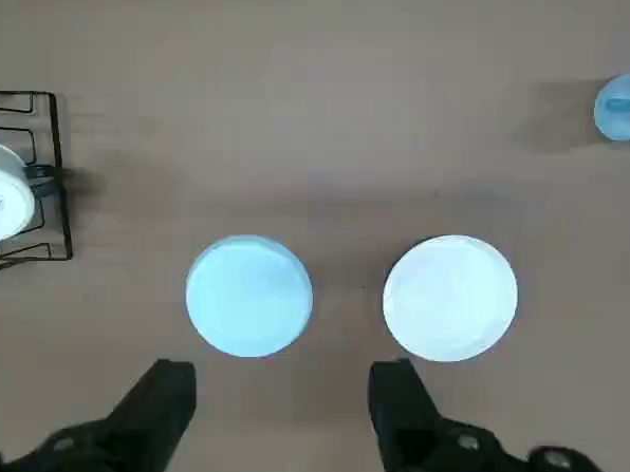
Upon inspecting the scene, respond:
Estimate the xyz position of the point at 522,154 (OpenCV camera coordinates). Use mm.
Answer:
(277, -108, 545)

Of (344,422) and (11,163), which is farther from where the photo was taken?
(344,422)

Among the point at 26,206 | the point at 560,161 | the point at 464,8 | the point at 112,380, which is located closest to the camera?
the point at 26,206

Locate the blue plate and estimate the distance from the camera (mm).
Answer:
(249, 296), 543 mm

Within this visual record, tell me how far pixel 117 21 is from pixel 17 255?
1.169 feet

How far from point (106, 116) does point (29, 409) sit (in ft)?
1.556

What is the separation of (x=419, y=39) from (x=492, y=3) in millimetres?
98

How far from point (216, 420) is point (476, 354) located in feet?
1.331

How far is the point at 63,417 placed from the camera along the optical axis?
63.4cm

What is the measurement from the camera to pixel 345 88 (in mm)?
532

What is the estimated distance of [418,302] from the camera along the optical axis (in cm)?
57.6

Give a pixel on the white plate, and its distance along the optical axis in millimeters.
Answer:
[451,296], 574 millimeters

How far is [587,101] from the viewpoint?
0.532 metres

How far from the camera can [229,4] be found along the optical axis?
515 millimetres

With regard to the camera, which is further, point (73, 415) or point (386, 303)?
point (73, 415)

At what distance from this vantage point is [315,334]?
599 millimetres

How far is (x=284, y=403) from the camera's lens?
2.041ft

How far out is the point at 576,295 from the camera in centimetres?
58.3

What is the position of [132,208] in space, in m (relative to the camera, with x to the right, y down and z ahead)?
(-0.255, -0.038, 0.568)
